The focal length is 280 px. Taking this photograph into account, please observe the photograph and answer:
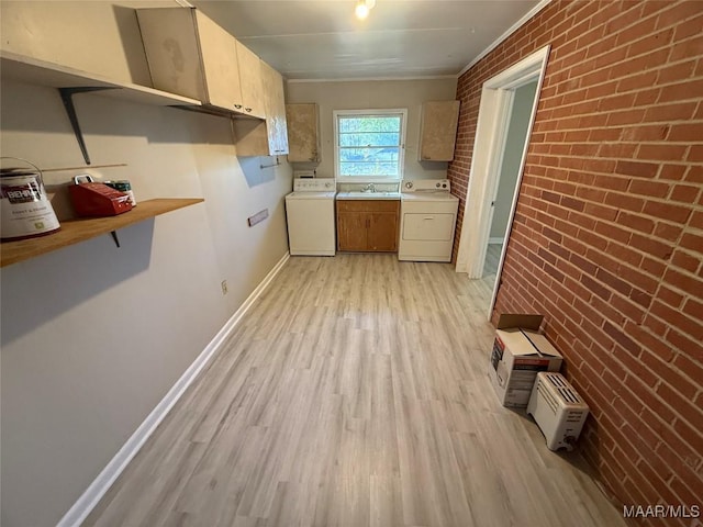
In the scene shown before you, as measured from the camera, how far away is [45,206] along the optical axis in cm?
91

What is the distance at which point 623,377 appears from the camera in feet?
3.89

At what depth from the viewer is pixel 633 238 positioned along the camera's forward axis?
45.1 inches

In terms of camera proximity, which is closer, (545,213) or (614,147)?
(614,147)

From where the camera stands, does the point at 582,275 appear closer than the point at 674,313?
No

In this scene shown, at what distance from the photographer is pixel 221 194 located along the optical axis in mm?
2246

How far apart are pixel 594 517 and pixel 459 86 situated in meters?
4.16

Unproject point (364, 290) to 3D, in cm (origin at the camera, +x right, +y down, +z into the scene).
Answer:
(14, 30, 309)

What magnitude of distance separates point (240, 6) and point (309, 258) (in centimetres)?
272

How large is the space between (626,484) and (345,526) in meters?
1.19

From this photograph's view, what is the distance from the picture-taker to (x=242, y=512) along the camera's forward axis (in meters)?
1.21

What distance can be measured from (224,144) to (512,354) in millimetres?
2545

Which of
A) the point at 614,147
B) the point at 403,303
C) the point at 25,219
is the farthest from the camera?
the point at 403,303

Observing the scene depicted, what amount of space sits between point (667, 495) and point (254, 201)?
10.5 ft

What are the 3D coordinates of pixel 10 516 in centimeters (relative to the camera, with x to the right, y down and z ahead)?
(-115, 86, 95)

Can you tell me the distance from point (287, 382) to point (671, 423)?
182cm

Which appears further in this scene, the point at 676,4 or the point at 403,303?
the point at 403,303

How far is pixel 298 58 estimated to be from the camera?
284 cm

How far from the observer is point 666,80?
102 centimetres

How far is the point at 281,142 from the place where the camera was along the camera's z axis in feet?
9.55

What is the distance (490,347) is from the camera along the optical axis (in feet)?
7.16

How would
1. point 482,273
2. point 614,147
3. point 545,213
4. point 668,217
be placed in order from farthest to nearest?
1. point 482,273
2. point 545,213
3. point 614,147
4. point 668,217

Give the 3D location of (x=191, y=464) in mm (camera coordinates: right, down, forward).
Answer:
(-796, 1003, 1394)
